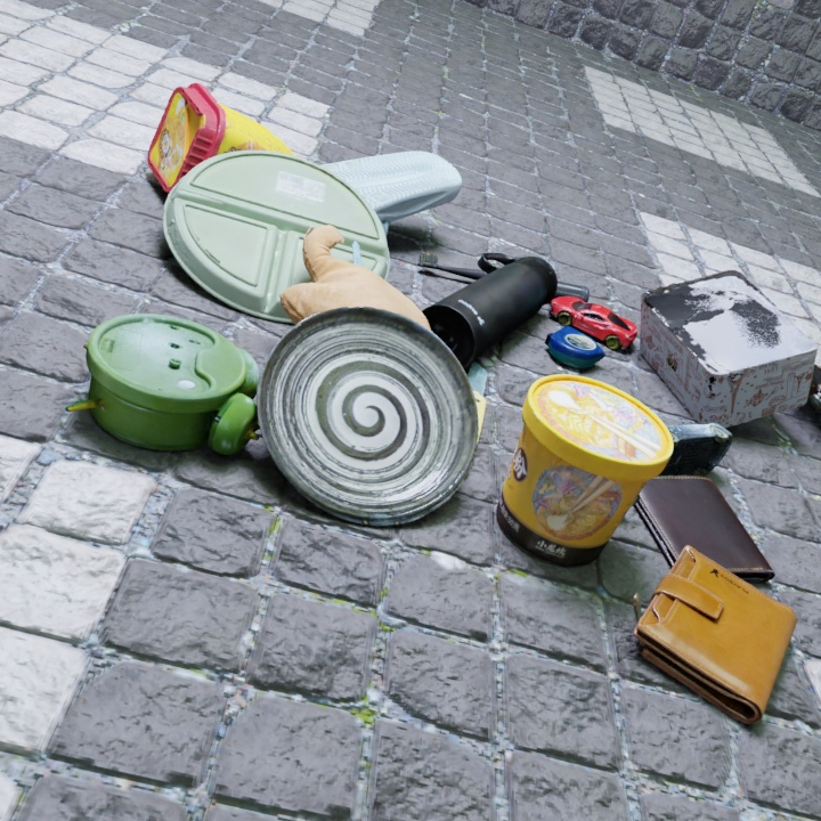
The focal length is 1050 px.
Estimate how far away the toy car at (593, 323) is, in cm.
120.7
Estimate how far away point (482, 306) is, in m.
1.062
